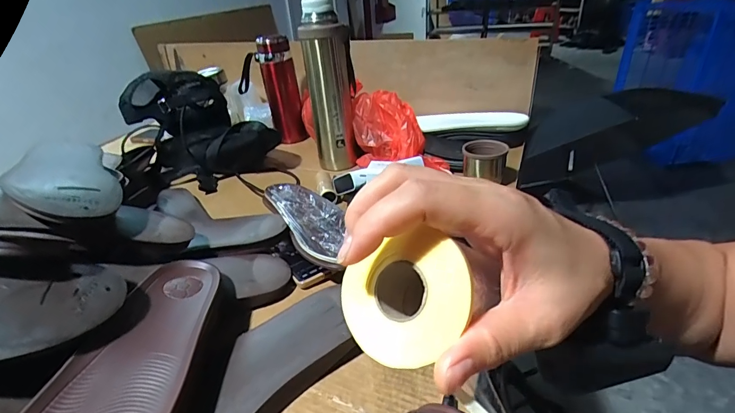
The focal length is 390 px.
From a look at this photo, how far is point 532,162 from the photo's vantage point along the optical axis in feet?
4.995

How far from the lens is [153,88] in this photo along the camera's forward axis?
76.0 cm

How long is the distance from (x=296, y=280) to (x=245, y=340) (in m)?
0.103

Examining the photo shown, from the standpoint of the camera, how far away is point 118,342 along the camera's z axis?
335 mm

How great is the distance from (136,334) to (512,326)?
32.8 centimetres

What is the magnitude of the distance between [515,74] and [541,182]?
1589mm

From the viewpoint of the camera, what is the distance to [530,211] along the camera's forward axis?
0.171 metres

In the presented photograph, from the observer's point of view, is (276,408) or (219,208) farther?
(219,208)

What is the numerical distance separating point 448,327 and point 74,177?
47.3cm

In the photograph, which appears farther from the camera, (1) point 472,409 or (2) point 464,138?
(2) point 464,138

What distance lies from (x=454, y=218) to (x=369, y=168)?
415 millimetres

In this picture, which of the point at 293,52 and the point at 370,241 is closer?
the point at 370,241

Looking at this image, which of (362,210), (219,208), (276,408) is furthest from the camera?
(219,208)

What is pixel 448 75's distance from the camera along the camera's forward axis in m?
0.864

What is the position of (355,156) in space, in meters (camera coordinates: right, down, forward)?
(-0.025, -0.100, 0.779)

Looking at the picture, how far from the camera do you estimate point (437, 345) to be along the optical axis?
6.48 inches

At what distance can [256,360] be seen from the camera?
36.6cm

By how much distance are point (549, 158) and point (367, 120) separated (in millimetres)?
1028

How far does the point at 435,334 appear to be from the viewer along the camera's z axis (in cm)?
16.6

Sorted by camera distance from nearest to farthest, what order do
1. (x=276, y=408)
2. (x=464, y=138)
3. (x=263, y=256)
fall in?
(x=276, y=408)
(x=263, y=256)
(x=464, y=138)

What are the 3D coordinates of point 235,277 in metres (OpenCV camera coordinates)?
(-0.156, 0.084, 0.458)

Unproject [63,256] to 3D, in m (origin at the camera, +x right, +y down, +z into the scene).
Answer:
(-0.269, 0.044, 0.344)

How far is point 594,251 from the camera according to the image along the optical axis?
0.190 metres
